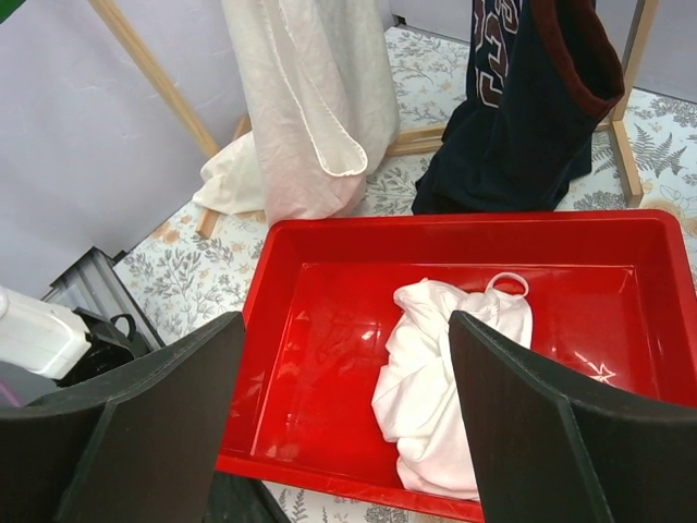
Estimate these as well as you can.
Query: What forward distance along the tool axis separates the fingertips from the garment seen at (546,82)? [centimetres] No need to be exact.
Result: 23 cm.
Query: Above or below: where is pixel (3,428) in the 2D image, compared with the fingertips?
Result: Below.
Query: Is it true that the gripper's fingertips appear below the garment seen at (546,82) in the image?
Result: Yes.
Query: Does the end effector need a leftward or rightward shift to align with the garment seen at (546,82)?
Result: Right.
